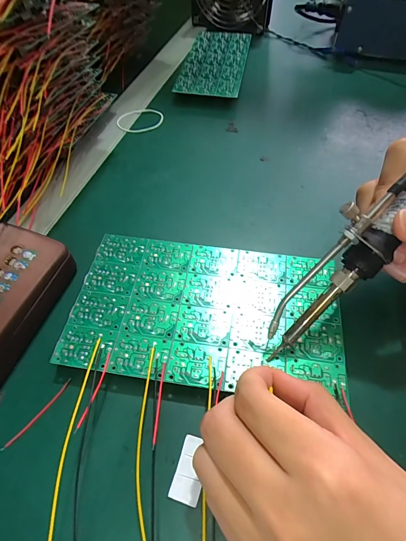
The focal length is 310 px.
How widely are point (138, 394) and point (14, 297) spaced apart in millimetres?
98

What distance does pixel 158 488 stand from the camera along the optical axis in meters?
0.161

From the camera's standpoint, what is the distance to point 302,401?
0.506 ft

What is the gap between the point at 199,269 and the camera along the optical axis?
0.225 m

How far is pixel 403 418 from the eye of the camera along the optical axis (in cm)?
18.1

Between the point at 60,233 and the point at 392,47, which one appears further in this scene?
the point at 392,47

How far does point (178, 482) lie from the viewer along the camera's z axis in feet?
0.538

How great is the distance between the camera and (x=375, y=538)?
9.6 cm

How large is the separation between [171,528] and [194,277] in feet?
0.459

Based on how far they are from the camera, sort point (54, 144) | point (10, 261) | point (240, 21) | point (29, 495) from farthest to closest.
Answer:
point (240, 21), point (54, 144), point (10, 261), point (29, 495)

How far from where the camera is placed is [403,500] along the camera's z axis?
107mm

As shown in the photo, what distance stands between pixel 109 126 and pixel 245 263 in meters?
0.241

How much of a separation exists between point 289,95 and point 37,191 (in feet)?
1.023

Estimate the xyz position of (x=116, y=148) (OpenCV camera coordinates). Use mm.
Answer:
(-90, -128, 323)

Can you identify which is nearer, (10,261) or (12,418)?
(12,418)

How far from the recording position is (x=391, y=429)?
178mm

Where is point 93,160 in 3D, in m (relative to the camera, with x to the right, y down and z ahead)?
(-0.111, -0.111, 0.314)

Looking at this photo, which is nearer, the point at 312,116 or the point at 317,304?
the point at 317,304

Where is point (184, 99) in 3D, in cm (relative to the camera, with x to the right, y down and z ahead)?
(-2.1, -19.9, 36.1)

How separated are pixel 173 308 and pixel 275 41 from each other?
1.551 ft

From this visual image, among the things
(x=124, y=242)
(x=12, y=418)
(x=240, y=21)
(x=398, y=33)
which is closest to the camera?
(x=12, y=418)

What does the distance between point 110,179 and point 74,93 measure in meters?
0.093

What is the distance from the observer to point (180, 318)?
20.3 cm
